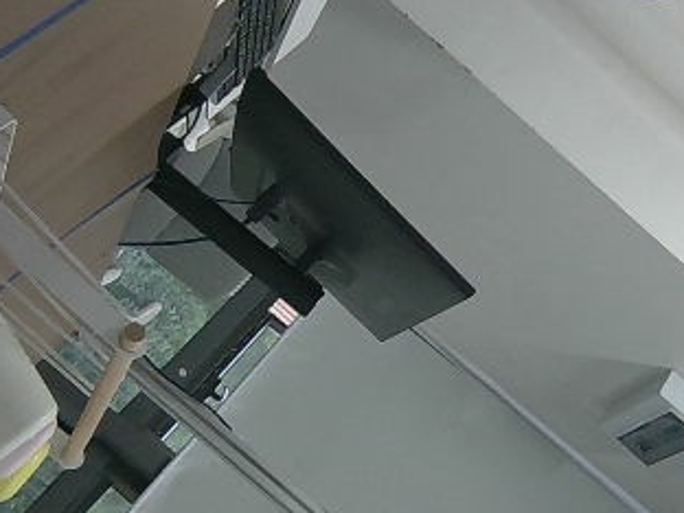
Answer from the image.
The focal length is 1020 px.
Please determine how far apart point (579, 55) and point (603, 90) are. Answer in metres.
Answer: Somewhere around 0.108 metres.
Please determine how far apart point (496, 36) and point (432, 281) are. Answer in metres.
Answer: Somewhere around 1.552 metres.
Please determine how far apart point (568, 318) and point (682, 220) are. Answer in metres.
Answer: Somewhere around 0.433 metres.
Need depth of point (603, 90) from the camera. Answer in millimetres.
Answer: About 2534 millimetres from the camera.
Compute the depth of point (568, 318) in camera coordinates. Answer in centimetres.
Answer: 272.7 centimetres, roughly.
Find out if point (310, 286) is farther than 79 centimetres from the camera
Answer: Yes
